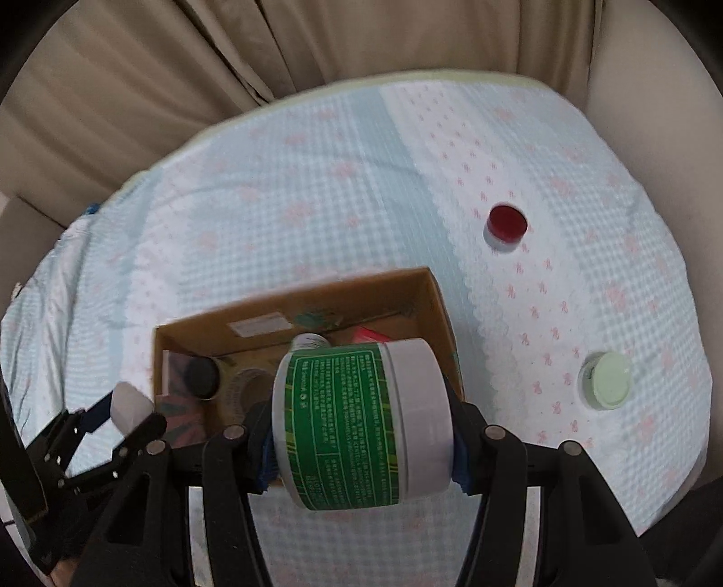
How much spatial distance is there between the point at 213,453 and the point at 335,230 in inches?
13.02

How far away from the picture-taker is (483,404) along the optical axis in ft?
0.849

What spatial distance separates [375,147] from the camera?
0.396 m

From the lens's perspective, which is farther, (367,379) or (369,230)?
(369,230)

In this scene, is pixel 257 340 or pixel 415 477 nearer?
pixel 415 477

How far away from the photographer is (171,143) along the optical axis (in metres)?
0.569

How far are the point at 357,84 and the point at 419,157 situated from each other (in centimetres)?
30.9

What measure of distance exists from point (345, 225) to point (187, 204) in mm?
352

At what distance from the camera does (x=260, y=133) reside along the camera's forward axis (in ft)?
1.537

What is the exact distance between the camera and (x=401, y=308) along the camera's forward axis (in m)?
0.288

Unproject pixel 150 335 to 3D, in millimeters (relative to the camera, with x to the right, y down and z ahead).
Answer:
(-352, 48, 361)

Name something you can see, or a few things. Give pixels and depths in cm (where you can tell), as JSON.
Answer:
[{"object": "red-capped jar", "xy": [507, 223], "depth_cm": 28.5}, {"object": "white jar", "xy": [361, 425], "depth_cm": 7.3}, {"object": "pale green lidded jar", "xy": [607, 379]}]

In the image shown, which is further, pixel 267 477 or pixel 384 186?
pixel 384 186

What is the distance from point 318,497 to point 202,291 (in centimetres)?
38.3

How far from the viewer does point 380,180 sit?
0.372m

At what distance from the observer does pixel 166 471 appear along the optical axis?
5.1 cm

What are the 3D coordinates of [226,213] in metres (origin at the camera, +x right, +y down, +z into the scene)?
(-0.230, -0.160, 0.409)

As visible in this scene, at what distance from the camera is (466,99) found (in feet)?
1.337
